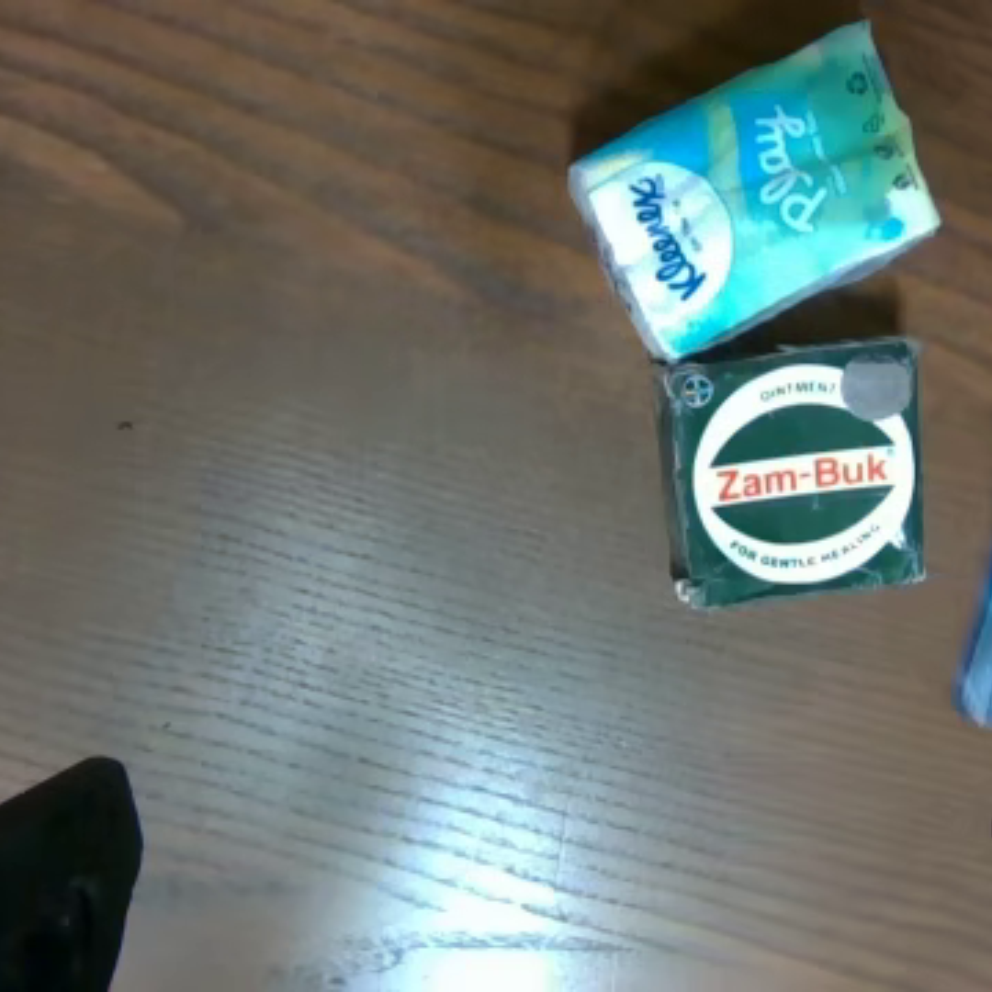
Question: How wide is the teal tissue pack, so I know how far to open the claw in centimeters? Format: JSON
Answer: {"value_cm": 5.0}

Question: will need to grip the green Zam-Buk box, how wide is it
Use centimeters. Format: JSON
Answer: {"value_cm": 6.3}

Question: How long is the teal tissue pack at its longest point in centimeters? Format: JSON
Answer: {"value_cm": 7.5}

